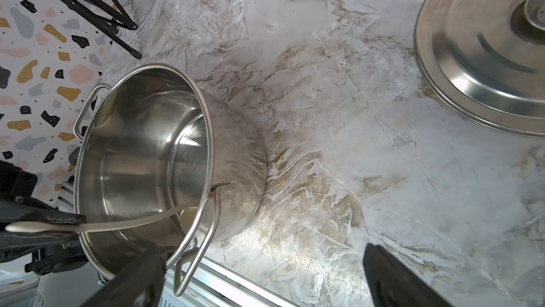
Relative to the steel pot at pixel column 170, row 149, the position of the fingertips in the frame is lower.
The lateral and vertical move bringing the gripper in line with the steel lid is 28 centimeters to the right and 6 centimeters up.
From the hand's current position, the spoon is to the left.
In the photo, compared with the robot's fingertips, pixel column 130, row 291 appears lower.
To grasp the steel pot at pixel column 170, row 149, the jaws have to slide left.
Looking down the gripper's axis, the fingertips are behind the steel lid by 22 centimeters.
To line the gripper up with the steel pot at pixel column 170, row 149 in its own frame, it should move 21 centimeters to the left and 14 centimeters down.
